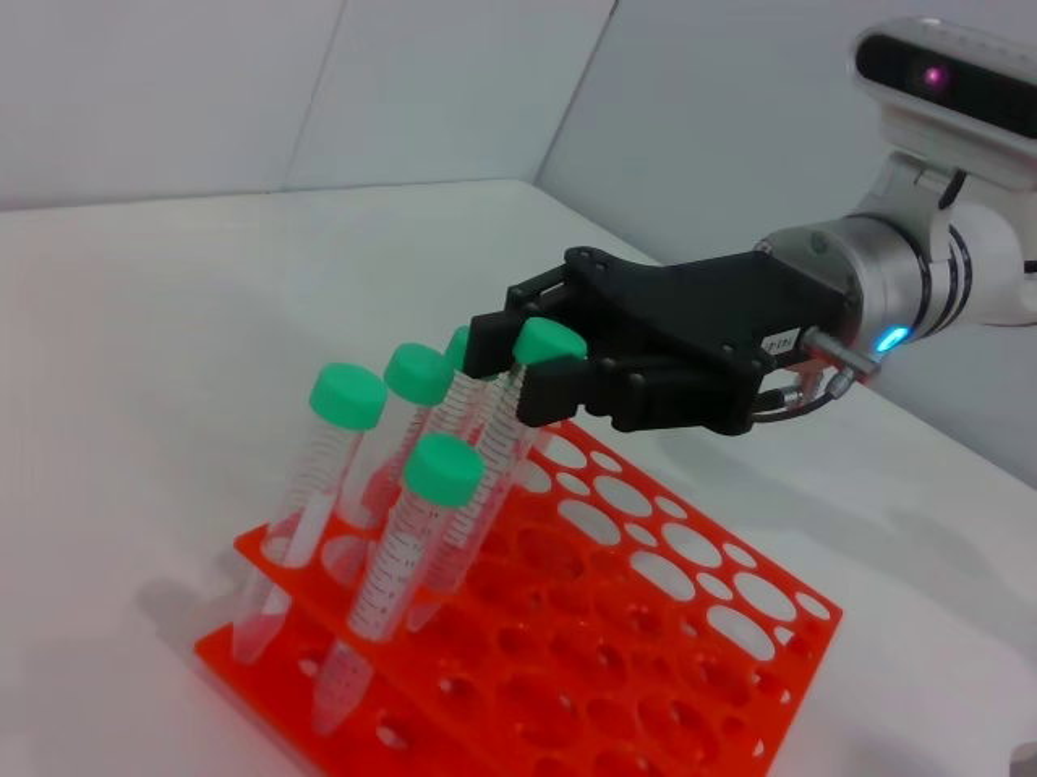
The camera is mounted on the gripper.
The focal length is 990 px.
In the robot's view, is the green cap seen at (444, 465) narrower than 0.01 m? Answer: no
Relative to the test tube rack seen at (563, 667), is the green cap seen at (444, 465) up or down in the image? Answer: up
